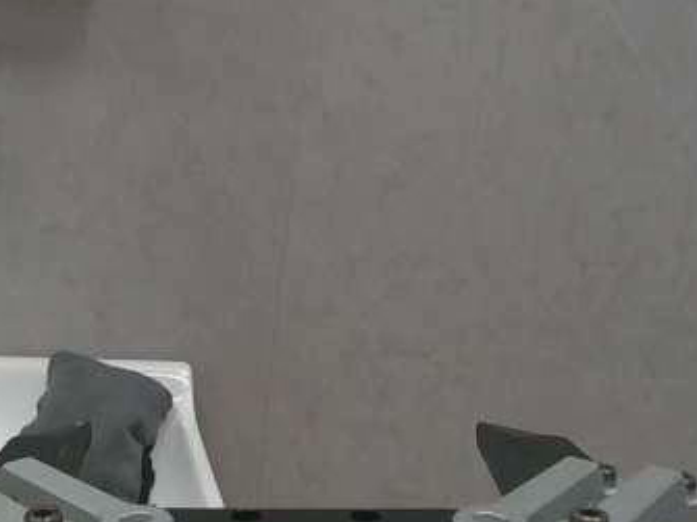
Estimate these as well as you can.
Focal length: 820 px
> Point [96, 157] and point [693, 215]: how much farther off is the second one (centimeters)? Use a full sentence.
From the camera, point [693, 215] is more distant than point [96, 157] by 16.0 centimetres.
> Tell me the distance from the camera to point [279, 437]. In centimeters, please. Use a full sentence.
The z-distance from the camera to point [279, 437] is 70.8 centimetres.
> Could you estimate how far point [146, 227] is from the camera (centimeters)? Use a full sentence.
From the viewpoint of this photo, point [146, 227] is 63.3 centimetres away.
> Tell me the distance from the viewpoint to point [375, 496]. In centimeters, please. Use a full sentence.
Seen from the camera, point [375, 496] lies at a depth of 75.0 centimetres.
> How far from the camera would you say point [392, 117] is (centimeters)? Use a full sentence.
The camera depth at point [392, 117] is 67.0 centimetres.
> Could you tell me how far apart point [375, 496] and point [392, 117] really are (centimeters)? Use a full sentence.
The distance from point [375, 496] to point [392, 117] is 34.2 centimetres.
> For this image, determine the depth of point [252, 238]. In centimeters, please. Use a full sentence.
The depth of point [252, 238] is 66.1 centimetres.
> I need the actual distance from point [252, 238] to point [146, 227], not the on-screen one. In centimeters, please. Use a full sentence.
A straight line from point [252, 238] to point [146, 227] would be 8.7 centimetres long.
